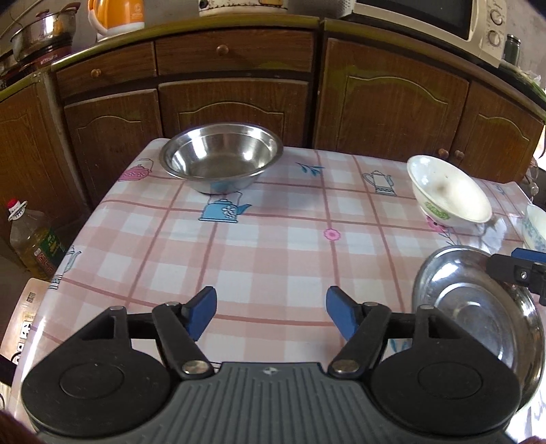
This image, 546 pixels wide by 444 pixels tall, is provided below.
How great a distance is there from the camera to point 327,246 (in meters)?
0.28

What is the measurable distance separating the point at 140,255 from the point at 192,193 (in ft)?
0.38

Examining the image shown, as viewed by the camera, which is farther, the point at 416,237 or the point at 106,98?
the point at 106,98

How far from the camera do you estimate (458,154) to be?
1.708ft

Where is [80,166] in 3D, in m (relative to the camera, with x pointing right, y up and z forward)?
(-0.659, 0.228, 0.671)

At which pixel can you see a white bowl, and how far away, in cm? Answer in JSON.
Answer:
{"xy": [447, 191], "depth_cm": 34.3}

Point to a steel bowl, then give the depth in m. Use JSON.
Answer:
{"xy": [220, 160], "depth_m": 0.365}

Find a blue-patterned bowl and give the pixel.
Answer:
(536, 229)

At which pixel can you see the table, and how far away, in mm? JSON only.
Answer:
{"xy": [273, 246], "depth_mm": 273}

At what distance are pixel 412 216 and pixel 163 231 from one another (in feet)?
1.07

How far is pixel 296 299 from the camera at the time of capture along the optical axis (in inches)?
9.05

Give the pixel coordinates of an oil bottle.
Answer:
[34,239]

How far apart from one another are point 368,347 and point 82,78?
2.698ft

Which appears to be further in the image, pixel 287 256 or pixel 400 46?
pixel 400 46

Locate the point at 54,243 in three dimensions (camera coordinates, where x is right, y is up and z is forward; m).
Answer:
(-0.734, -0.033, 0.626)

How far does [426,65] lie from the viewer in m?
0.40

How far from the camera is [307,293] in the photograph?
234 mm

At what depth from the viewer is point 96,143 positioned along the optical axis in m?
0.61

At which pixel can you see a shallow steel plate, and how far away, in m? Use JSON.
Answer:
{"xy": [478, 311], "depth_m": 0.208}

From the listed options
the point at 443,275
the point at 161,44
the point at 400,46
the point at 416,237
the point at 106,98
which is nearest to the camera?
the point at 443,275

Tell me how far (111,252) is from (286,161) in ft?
0.94

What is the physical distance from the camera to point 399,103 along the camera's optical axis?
0.48 m

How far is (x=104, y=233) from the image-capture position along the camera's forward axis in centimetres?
26.3
